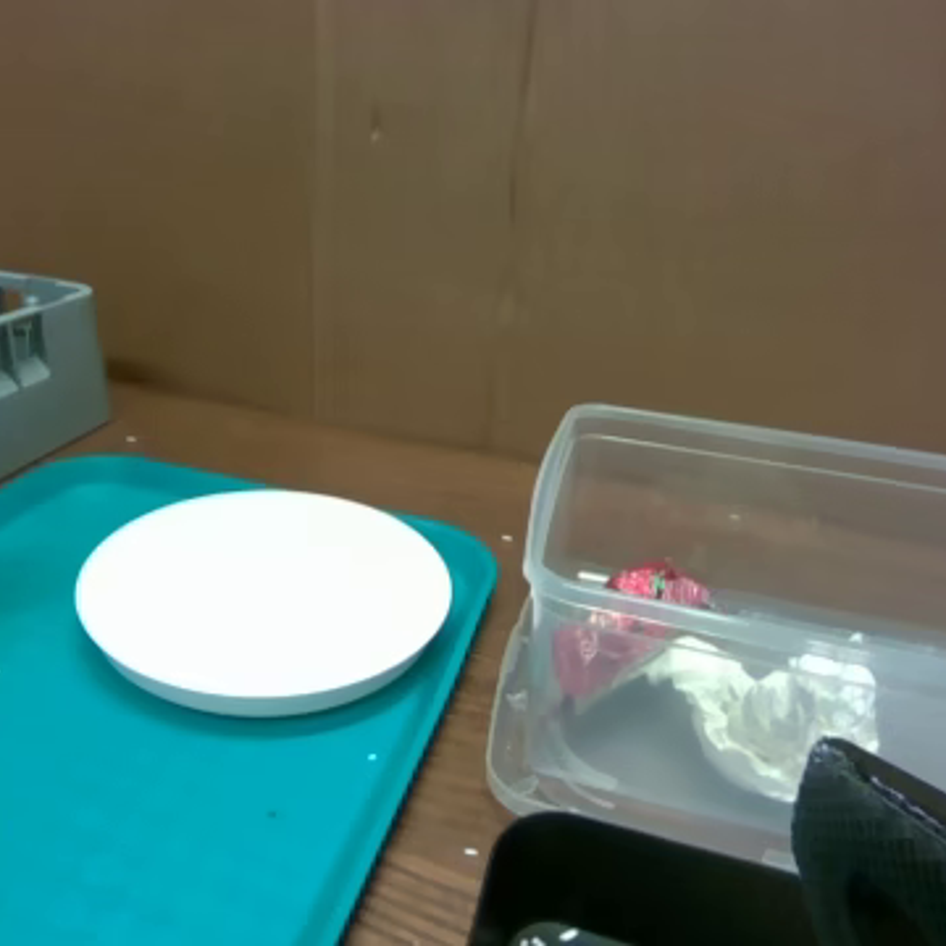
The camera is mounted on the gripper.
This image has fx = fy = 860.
(1) Say whether the arm needs to shift left or right to align with the red wrapper.
[A] left
[B] right
Solution: [B] right
(2) how far is the hand from the large white plate at pixel <266, 592> at the finger tips
[A] 36 centimeters
[B] 17 centimeters
Solution: [A] 36 centimeters
